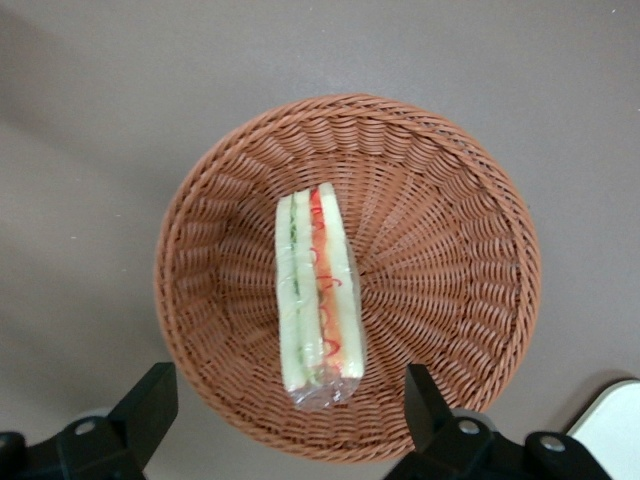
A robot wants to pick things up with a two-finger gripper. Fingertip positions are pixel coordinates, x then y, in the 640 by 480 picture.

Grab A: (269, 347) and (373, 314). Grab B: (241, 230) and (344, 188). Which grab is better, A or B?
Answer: A

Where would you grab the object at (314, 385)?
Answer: [[267, 314], [373, 305]]

